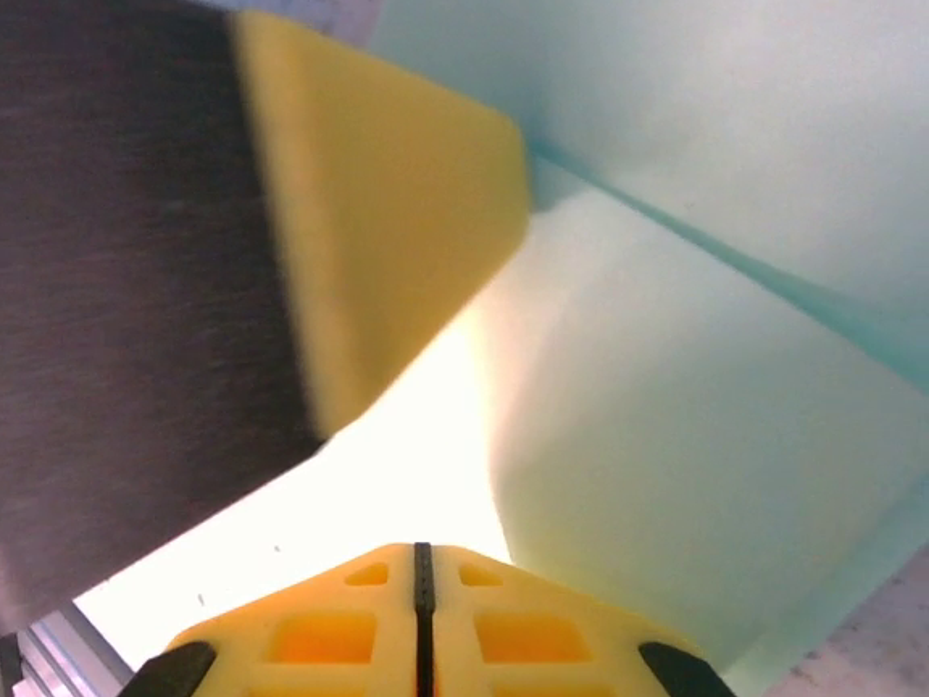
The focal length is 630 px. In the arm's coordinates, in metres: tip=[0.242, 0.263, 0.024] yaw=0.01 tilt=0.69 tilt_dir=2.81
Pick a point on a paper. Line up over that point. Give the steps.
Paper: pixel (704, 400)
Where the gripper would land: (487, 527)
Offset right in the image ≈ 0.032 m
Offset up in the image ≈ 0.029 m
Image right, in the arm's axes = (cos(yaw), sin(yaw)) = (cos(0.01), sin(0.01)) = (1.000, 0.010)
Image up, in the arm's axes = (-sin(yaw), cos(yaw)) = (-0.010, 1.000)
Move = offset right * image right + offset up * image up = 0.032 * (1.000, 0.010) + 0.029 * (-0.010, 1.000) = (0.032, 0.029) m
Target = tip + move = (0.242, 0.263) + (0.032, 0.029) = (0.274, 0.292) m
Distance to move = sqrt(0.032^2 + 0.029^2) = 0.043 m
Lined up to begin with (within 0.02 m)? 0.043 >= 0.02, so no
